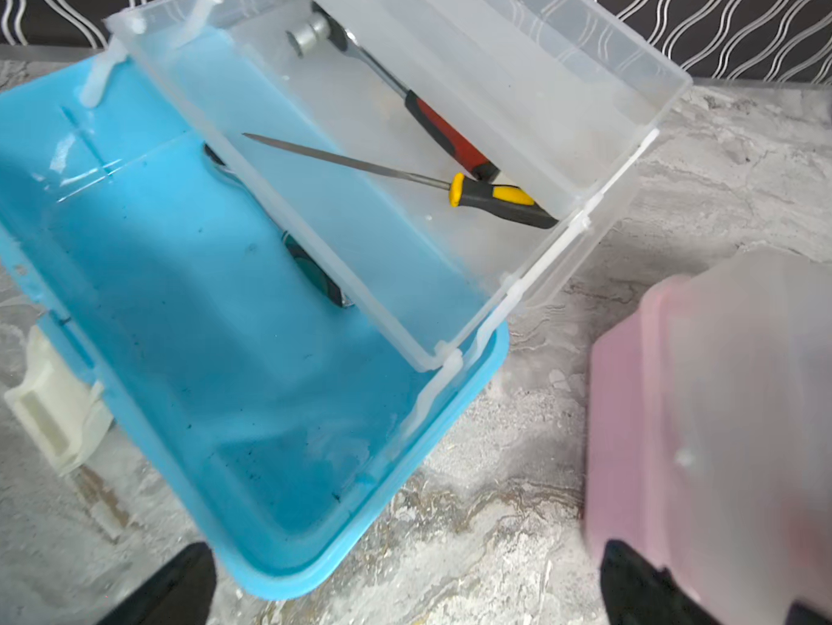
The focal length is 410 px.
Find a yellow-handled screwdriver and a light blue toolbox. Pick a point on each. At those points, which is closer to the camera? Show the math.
Yellow-handled screwdriver: pixel (498, 200), depth ≈ 21.8 cm
Light blue toolbox: pixel (190, 299), depth ≈ 25.2 cm
Compare the depths: 21.8 < 25.2
Closer to the camera: yellow-handled screwdriver
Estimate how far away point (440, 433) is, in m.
0.20
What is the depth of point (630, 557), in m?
0.08
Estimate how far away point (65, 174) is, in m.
0.25
